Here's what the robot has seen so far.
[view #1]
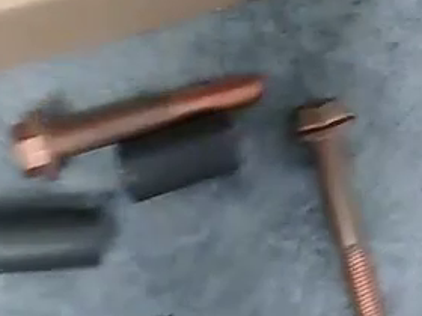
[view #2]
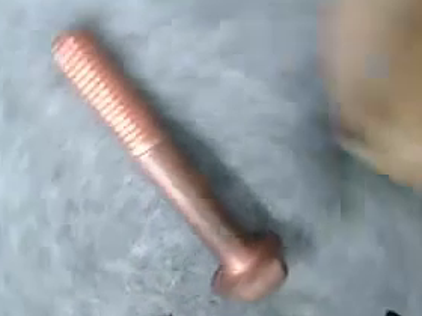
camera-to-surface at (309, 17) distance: 5.8 inches
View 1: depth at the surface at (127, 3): 6.6 inches
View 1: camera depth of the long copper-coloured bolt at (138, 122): 7.9 inches
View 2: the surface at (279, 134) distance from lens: 6.2 inches
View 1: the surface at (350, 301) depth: 8.7 inches
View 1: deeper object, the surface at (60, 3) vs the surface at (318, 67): the surface at (318, 67)
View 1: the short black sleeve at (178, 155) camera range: 7.8 inches
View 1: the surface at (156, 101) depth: 8.0 inches
